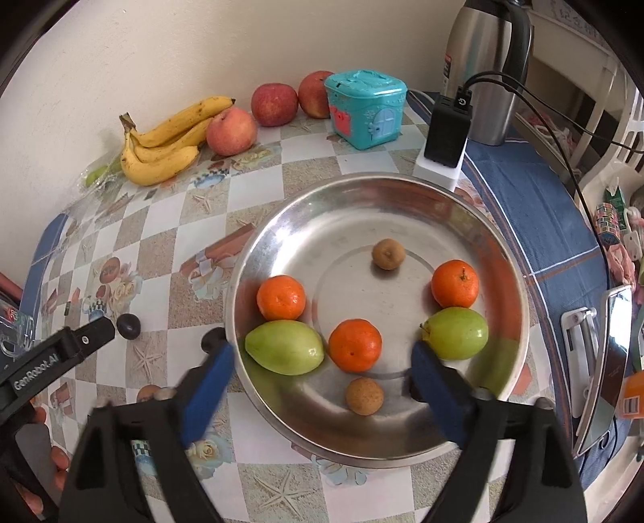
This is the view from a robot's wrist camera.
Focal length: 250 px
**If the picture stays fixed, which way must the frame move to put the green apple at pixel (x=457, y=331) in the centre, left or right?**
right

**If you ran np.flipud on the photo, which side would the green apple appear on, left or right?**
right

